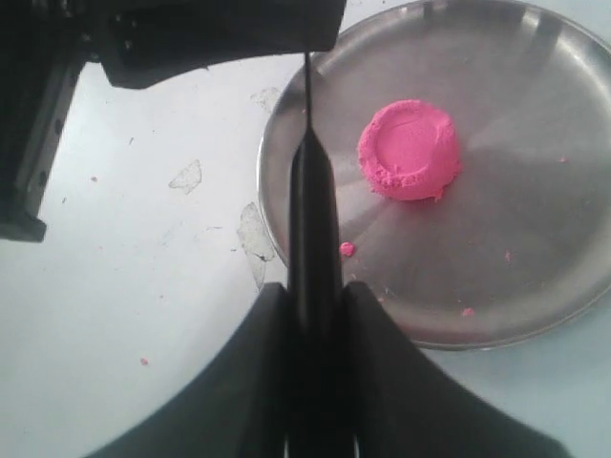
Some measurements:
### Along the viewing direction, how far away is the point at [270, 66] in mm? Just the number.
429

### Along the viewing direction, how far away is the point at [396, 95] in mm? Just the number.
379

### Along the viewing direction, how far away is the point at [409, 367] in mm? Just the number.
80

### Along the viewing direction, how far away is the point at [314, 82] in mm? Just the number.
399

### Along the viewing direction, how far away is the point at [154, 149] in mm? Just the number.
427

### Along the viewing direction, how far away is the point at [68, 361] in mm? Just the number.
363

